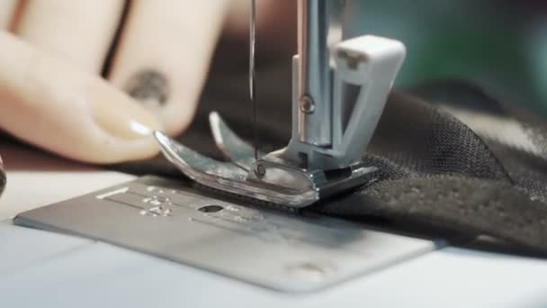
what is distance of the throat plate at column 227, row 234 to the camera
A. 0.233 m
B. 0.136 m
C. 0.399 m
D. 0.080 m

A

Estimate the camera's range to the spot at pixel column 375, row 225.
A. 0.237 m
B. 0.147 m

A

The presser foot at column 261, row 170 closer than 0.11 m to the lens?
A. No
B. Yes

A

depth check: the spot at pixel column 362, row 45 vs the spot at pixel column 203, row 48, which is farther
A. the spot at pixel column 203, row 48
B. the spot at pixel column 362, row 45

A

What's the distance from my viewpoint to the spot at pixel column 415, row 227?
A. 0.375 m
B. 0.146 m
C. 0.234 m

C

What is the distance between the throat plate at column 227, row 234 and the spot at pixel column 415, row 227, measured point to point?
A. 0.061 m
B. 0.015 m
C. 0.030 m

C

